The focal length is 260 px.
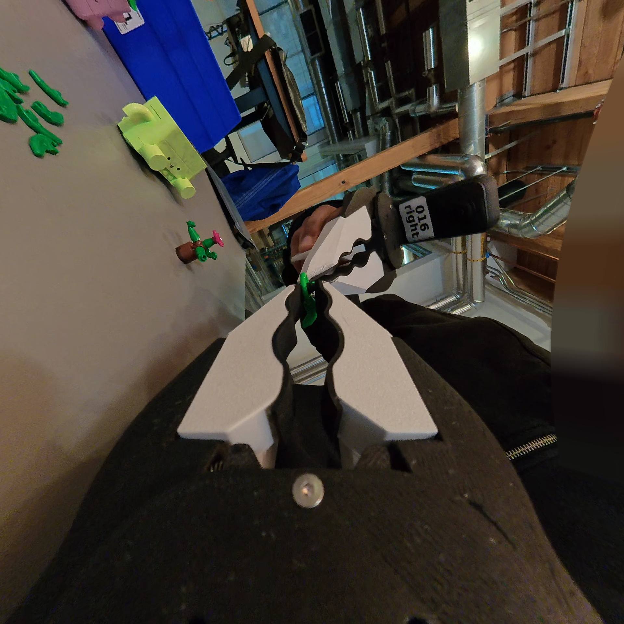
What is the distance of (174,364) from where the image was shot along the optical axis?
5.98 inches

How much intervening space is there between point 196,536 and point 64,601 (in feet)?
0.060

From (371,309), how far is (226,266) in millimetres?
243

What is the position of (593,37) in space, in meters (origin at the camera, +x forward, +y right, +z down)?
(1.935, 2.084, -2.031)

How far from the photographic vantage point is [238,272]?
411 millimetres

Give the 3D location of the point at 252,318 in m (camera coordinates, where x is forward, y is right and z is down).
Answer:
(0.105, -0.024, 0.003)

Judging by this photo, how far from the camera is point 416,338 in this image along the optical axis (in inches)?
14.02

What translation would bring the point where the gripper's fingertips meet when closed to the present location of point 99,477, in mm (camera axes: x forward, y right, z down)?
(-97, -45, 50)

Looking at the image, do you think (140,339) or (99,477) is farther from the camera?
(140,339)

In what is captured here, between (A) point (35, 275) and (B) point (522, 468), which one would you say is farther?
(B) point (522, 468)

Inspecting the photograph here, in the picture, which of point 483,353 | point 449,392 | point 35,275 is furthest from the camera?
point 483,353

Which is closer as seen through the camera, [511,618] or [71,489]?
[511,618]

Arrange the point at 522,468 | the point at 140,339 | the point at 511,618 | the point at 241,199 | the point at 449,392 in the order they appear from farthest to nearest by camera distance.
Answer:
the point at 241,199
the point at 522,468
the point at 140,339
the point at 449,392
the point at 511,618

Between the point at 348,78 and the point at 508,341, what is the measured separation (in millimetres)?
5664

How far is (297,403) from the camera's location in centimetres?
29.0

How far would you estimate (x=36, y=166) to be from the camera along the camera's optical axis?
119mm

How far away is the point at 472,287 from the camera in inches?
117.22

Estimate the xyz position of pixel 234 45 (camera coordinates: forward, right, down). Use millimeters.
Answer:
(1440, -426, -1467)

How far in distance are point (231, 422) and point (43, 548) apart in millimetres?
58

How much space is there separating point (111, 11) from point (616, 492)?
22.89 inches

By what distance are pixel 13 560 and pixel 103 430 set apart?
0.038 metres

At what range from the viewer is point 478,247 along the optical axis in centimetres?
265.1

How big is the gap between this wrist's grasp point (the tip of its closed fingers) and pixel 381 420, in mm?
97

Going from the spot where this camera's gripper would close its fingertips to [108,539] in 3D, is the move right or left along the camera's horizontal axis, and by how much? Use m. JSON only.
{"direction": "left", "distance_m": 0.034}

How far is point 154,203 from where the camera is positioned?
0.731ft

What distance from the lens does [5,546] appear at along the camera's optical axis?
0.061 metres

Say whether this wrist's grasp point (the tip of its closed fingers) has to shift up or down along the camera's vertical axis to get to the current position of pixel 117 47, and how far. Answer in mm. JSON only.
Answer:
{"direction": "up", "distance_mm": 291}
